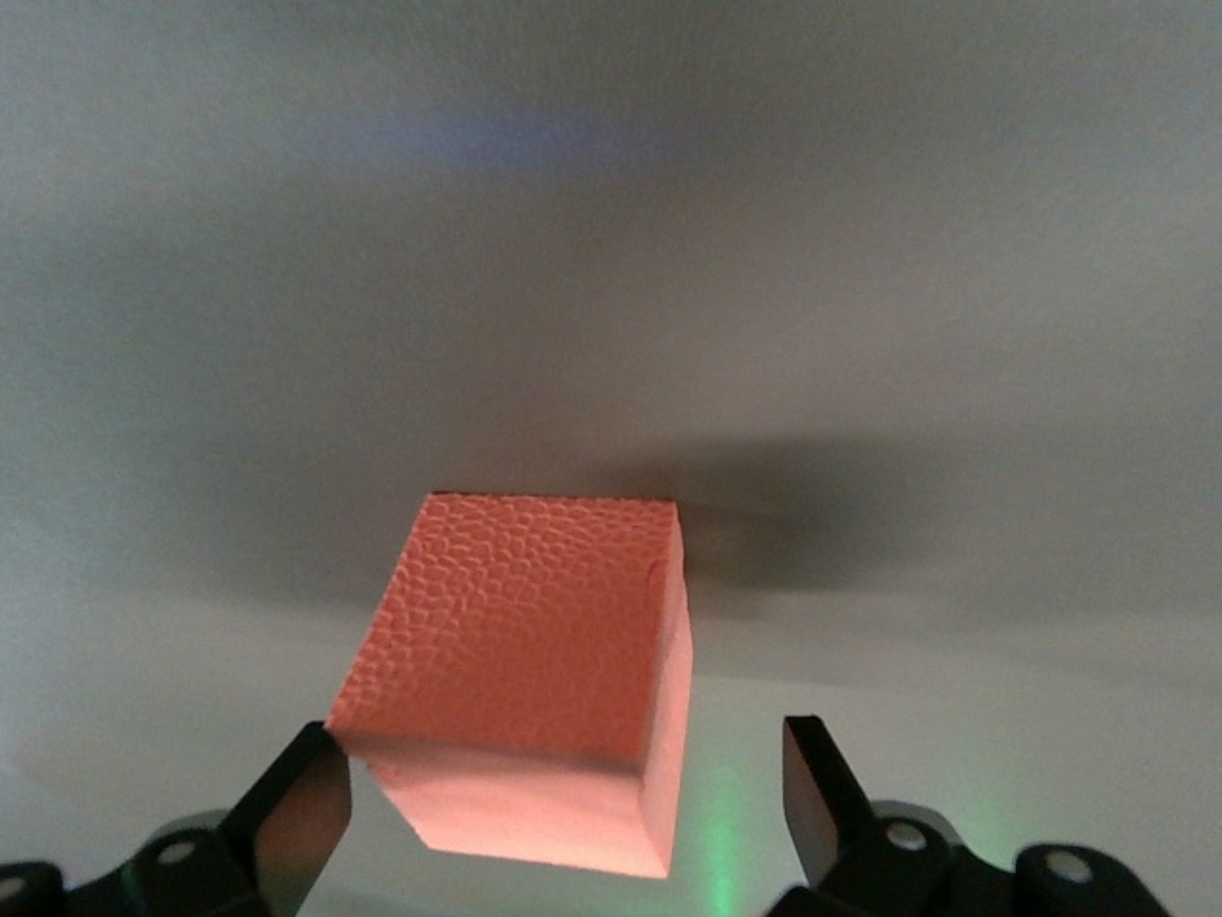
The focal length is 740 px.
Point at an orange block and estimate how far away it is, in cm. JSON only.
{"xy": [510, 702], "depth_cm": 13.2}
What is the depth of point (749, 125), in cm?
10.5
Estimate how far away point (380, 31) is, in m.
0.105
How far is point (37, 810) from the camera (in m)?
0.461
